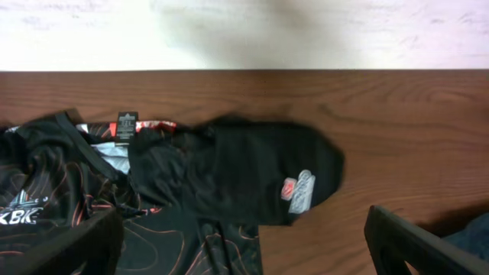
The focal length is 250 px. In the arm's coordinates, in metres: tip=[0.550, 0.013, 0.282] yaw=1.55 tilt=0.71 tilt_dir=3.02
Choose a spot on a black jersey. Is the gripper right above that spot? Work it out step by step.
Black jersey: at (226, 176)
Spot straight below the gripper: (226, 212)
Gap right in the image ≈ -0.002 m
Gap up in the image ≈ 0.052 m
Image right, in the arm's axes = (cos(yaw), sin(yaw)) = (cos(1.55), sin(1.55)) = (0.021, 1.000)
Image up, in the arm's axes = (-sin(yaw), cos(yaw)) = (-1.000, 0.021)
Move = gap right * image right + gap up * image up = -0.002 * (0.021, 1.000) + 0.052 * (-1.000, 0.021) = (-0.052, -0.001) m
Target = tip + move = (0.550, 0.013) + (-0.052, -0.001) = (0.498, 0.012) m
Distance to move = sqrt((-0.052)^2 + (-0.001)^2) = 0.052 m
Lined up (within 0.02 m)? 0.052 >= 0.02, so no
